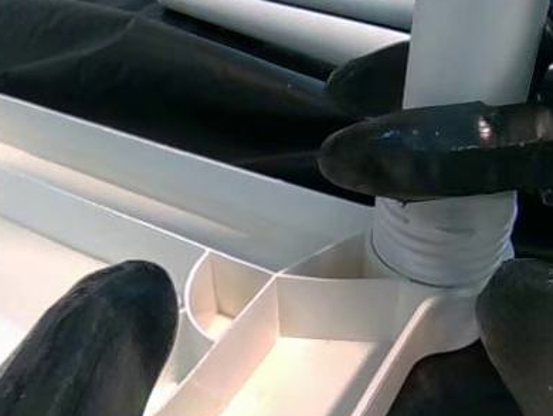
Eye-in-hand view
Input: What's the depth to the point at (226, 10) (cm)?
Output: Roughly 44.0 centimetres from the viewpoint.
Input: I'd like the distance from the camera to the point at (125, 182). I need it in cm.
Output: Maybe 28.9 centimetres.
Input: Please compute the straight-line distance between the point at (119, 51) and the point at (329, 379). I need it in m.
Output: Straight line: 0.250 metres.
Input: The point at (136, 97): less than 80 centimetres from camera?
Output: Yes
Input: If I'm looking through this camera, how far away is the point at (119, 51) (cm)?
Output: Approximately 36.0 centimetres.
